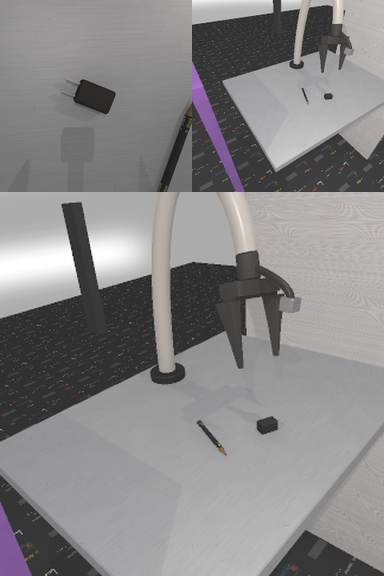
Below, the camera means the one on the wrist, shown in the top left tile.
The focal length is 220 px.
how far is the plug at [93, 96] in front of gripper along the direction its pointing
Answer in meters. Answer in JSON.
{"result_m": 0.115}
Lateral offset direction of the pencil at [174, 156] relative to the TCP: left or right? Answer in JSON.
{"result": "right"}
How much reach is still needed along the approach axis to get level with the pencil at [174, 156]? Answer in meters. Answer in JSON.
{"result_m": 0.124}
